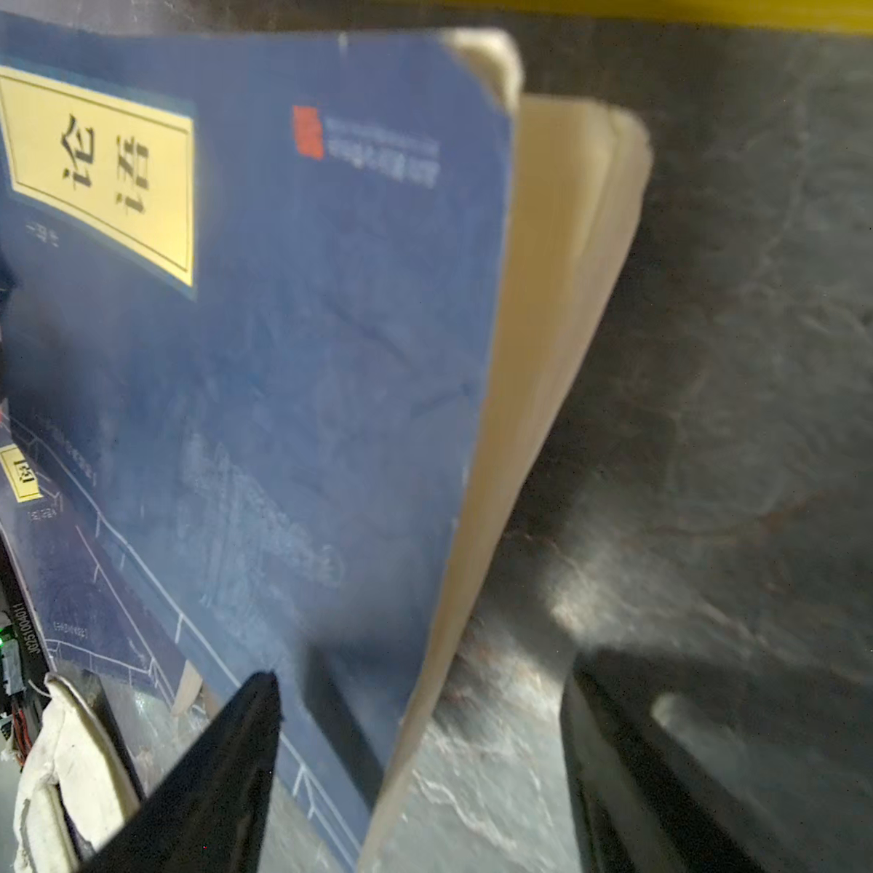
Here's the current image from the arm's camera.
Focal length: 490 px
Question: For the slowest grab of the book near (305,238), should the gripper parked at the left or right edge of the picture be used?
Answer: Right.

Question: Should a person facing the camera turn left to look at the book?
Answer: No.

